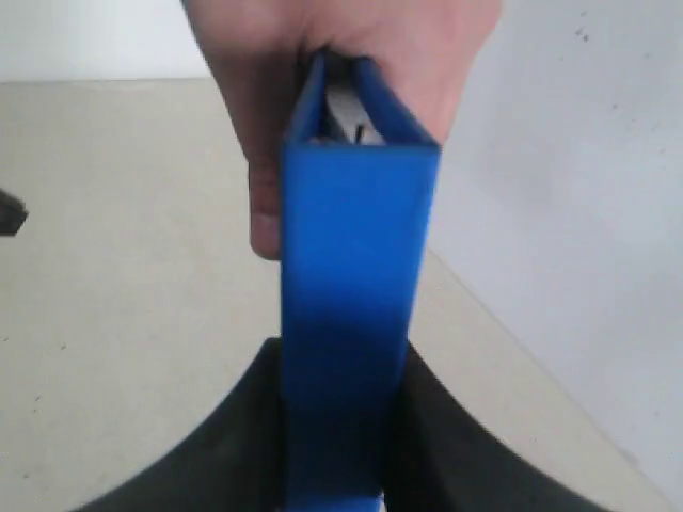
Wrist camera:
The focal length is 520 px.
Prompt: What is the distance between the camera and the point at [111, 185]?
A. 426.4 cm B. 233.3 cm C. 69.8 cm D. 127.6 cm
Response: C.

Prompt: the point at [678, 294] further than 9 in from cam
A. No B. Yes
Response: B.

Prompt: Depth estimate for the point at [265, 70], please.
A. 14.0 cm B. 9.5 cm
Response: A.

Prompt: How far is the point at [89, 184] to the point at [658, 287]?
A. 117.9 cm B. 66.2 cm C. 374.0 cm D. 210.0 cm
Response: B.

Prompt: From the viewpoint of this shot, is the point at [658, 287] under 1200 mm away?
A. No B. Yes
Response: B.

